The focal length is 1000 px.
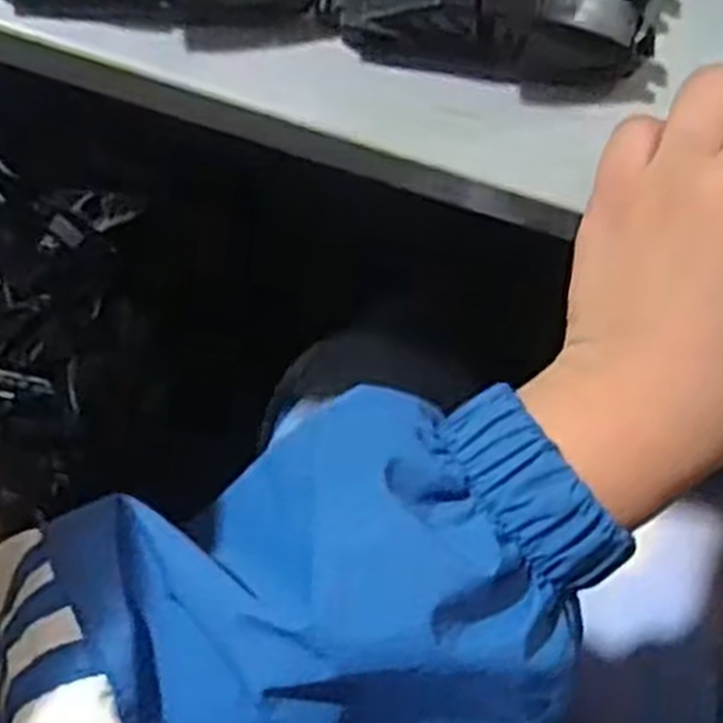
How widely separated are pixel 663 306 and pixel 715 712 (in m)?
0.220

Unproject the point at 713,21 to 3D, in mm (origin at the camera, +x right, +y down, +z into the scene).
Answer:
(95, -89, 276)

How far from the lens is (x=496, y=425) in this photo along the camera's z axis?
0.223m

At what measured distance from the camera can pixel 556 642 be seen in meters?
0.210

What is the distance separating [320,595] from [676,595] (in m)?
0.238

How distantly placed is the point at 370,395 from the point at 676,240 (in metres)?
0.077

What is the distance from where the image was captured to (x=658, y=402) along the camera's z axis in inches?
8.47

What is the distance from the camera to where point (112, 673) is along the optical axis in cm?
20.6

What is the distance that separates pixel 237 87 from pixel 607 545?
0.482ft

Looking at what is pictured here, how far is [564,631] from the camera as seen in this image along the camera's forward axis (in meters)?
0.213

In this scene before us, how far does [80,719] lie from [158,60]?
6.26 inches

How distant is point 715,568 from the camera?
0.387m

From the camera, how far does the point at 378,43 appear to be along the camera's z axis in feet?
0.863

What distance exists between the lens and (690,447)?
21.5 centimetres

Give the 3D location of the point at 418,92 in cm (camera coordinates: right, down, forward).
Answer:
(1.6, -6.7, 26.8)

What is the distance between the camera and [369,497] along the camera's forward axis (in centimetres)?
20.2

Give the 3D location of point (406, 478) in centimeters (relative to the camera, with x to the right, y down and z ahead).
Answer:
(1.0, 2.5, 20.9)

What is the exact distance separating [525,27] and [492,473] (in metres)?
0.111
